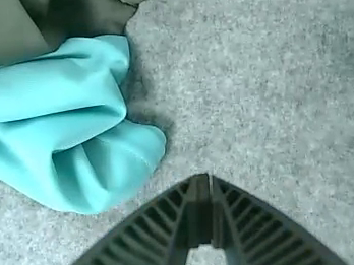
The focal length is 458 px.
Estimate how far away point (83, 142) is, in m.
0.255
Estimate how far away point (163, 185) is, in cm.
28.3
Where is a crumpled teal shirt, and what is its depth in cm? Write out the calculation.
Location: (36, 123)
Edge pixels: (39, 58), (39, 203)
Size in the image = 203 - 58 = 145 px
Physical size ~ 7.9 cm
Distance from the camera = focal length * physical size / size in the image = 458 * 7.9 / 145 = 25.0 cm
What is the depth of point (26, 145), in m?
0.242
